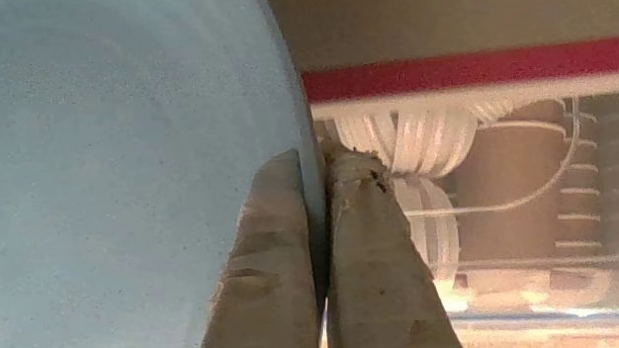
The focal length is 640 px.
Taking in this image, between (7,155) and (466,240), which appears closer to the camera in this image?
(7,155)

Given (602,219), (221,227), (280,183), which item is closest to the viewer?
(280,183)

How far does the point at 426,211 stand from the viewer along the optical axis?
1.269ft

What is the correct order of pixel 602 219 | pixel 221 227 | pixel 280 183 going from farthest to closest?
pixel 602 219 > pixel 221 227 > pixel 280 183

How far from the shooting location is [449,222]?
0.380m

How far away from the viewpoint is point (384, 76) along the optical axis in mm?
178

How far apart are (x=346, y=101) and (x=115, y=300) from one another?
3.31 inches

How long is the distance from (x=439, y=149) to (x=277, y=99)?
265 millimetres

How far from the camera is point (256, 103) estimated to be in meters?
0.145

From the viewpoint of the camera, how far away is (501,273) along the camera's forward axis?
34.7 centimetres

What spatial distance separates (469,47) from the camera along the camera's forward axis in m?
0.172

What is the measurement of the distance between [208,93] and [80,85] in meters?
0.043

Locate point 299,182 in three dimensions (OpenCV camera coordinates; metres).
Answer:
(-0.002, 0.002, 0.121)

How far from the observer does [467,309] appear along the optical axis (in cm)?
34.6

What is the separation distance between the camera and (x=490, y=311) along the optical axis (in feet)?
1.117

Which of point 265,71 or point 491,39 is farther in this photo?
point 491,39

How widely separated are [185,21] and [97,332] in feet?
0.283

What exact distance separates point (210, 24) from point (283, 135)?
0.119ft

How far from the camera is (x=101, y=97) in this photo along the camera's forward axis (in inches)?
6.73

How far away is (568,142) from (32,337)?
327 millimetres

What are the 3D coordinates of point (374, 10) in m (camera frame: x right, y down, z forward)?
(0.018, -0.046, 0.181)

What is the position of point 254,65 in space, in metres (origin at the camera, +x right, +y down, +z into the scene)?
(-0.012, -0.024, 0.141)

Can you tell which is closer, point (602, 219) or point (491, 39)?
point (491, 39)
